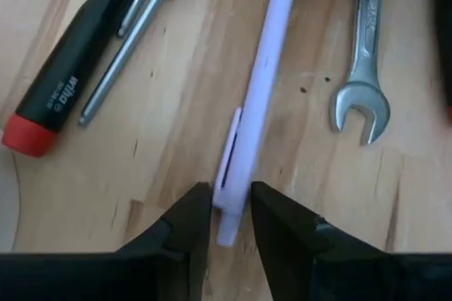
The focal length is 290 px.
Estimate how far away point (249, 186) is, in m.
0.11
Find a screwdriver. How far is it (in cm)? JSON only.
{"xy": [35, 122], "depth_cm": 8.6}
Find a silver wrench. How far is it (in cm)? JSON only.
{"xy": [359, 96], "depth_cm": 12.1}
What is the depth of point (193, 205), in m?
0.08
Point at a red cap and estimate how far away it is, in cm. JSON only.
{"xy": [27, 138], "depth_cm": 8.6}
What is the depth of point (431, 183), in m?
0.13
